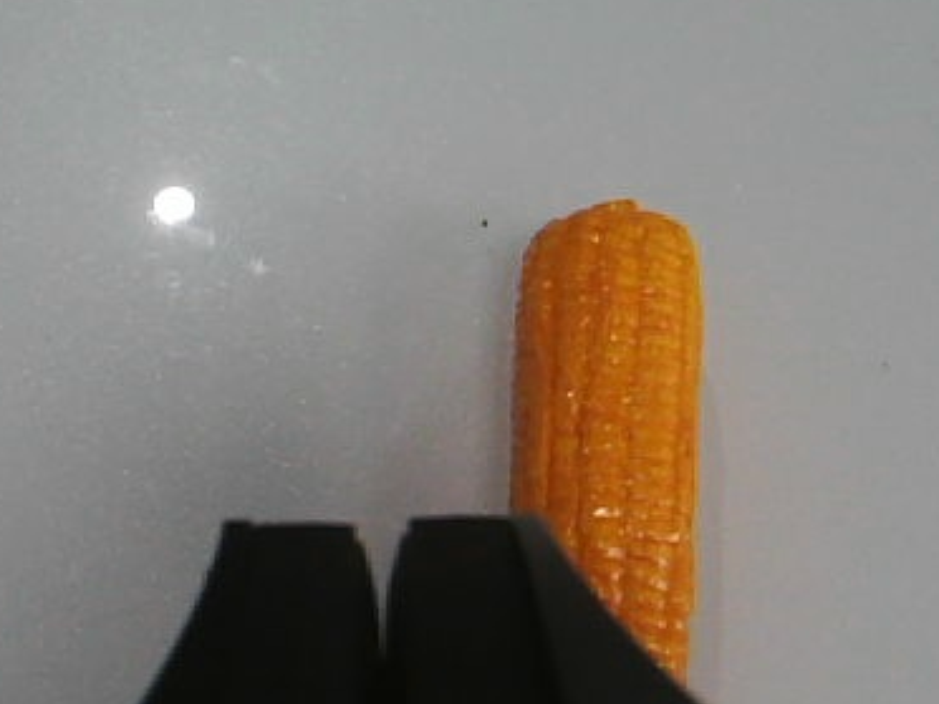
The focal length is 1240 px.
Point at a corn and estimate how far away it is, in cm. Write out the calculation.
Pixel: (609, 293)
Edge pixels: (514, 434), (696, 440)
Apparent span = sqrt((696 - 514)^2 + (440 - 434)^2) = 182 px
True span ≈ 4.0 cm
Distance from the camera = focal length * true span / apparent span = 1240 * 4.0 / 182 = 27.3 cm
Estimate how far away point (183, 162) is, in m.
0.355
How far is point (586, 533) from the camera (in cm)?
26.1
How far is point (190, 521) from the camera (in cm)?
30.6
